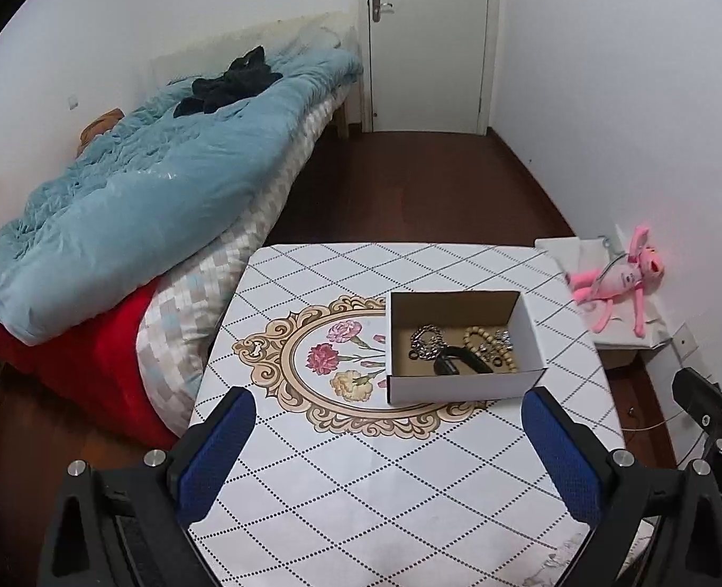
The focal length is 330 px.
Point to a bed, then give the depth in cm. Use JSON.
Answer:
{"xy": [136, 210], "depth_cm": 43.1}

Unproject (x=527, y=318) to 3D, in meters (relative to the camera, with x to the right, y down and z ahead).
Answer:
(0.202, 0.031, 0.359)

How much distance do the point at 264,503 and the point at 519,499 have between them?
0.909 ft

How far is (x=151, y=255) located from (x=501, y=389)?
53.5 centimetres

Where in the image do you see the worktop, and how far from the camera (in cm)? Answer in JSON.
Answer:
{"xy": [384, 490], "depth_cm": 29.7}

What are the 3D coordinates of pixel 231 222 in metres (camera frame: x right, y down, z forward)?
(-0.260, -0.142, 0.604)

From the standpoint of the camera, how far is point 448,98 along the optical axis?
1927 mm

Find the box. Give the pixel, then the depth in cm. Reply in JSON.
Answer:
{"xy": [464, 387], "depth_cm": 33.1}

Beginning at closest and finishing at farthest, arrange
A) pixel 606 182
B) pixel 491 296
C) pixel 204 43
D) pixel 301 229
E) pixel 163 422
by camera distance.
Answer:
1. pixel 491 296
2. pixel 163 422
3. pixel 606 182
4. pixel 301 229
5. pixel 204 43

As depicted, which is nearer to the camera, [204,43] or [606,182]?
[606,182]

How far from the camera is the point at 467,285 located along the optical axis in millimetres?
489

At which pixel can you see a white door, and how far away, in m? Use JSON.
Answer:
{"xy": [429, 30], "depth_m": 1.564}

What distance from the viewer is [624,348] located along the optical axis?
64.0 cm

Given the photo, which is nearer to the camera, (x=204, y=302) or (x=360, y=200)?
(x=204, y=302)

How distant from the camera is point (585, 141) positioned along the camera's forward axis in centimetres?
93.8

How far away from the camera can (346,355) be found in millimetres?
418

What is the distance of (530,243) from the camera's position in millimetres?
1235

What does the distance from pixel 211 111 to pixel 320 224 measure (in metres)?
0.741

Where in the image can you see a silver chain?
(427, 340)

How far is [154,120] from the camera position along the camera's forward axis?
131.4cm

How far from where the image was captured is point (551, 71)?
104.9 centimetres

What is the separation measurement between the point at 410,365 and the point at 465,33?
2.217m
